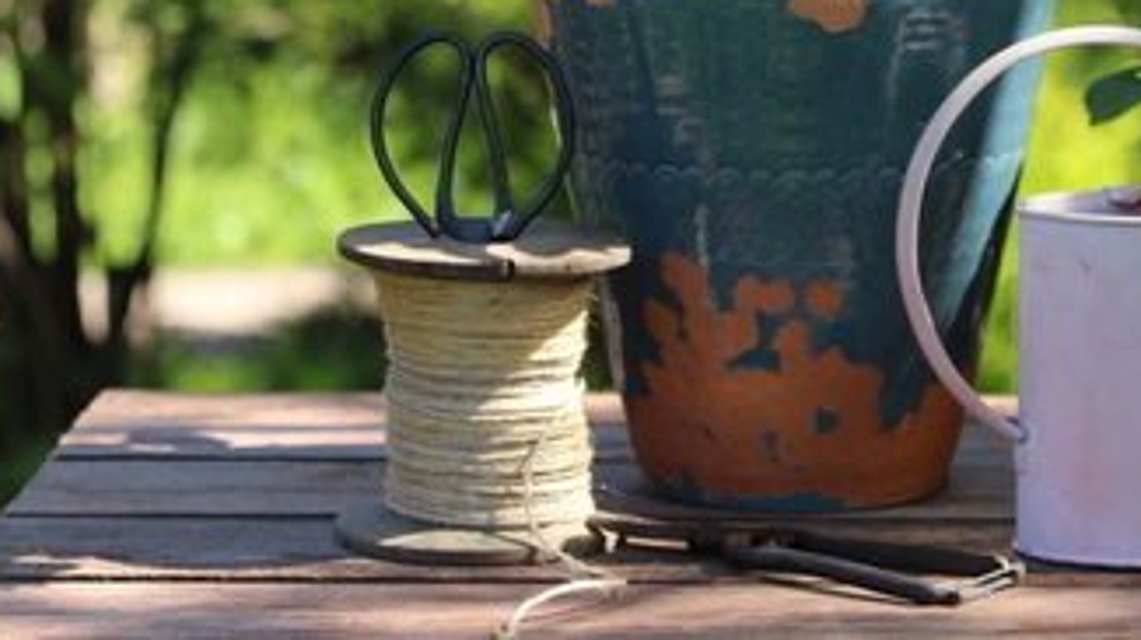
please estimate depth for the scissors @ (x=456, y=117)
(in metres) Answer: 1.43m
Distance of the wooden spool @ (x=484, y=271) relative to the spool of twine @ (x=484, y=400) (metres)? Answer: 0.06m
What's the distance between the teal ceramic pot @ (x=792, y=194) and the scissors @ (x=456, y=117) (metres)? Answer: 0.14m
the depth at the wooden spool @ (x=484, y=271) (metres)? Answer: 1.40m
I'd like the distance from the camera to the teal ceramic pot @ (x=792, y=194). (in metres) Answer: 1.47m
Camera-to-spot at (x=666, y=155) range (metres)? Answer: 1.47m
